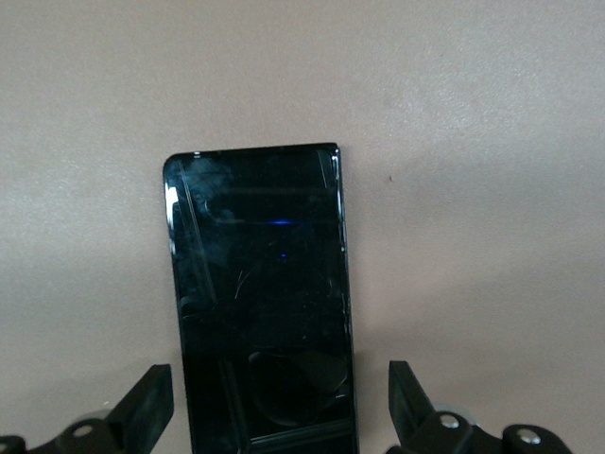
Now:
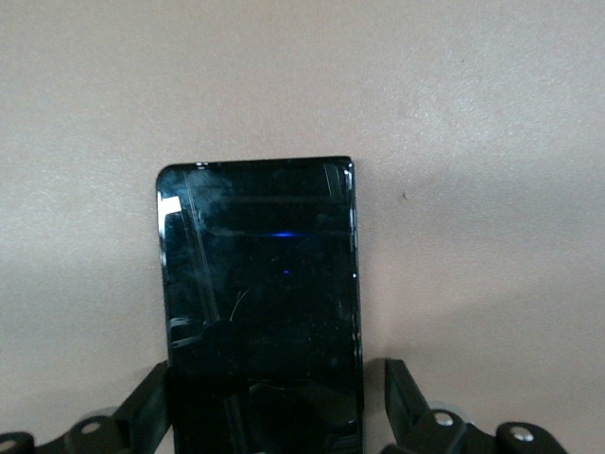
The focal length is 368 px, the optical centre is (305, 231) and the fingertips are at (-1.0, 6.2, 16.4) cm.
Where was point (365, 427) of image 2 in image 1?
[357, 401]
